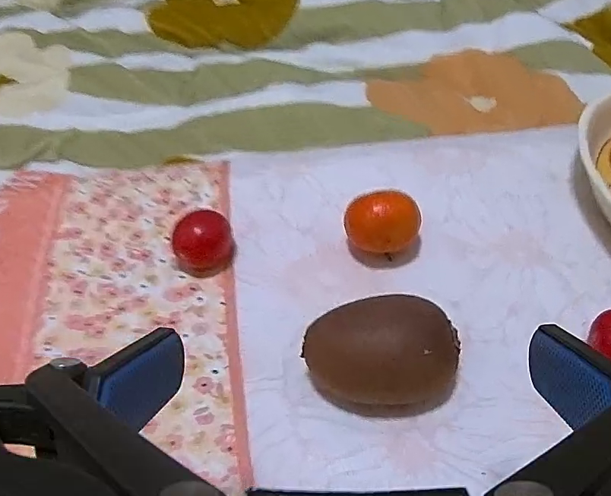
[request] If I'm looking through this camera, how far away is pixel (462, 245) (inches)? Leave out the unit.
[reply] 12
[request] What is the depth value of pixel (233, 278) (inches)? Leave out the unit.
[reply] 12
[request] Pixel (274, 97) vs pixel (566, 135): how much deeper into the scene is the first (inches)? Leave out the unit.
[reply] 13
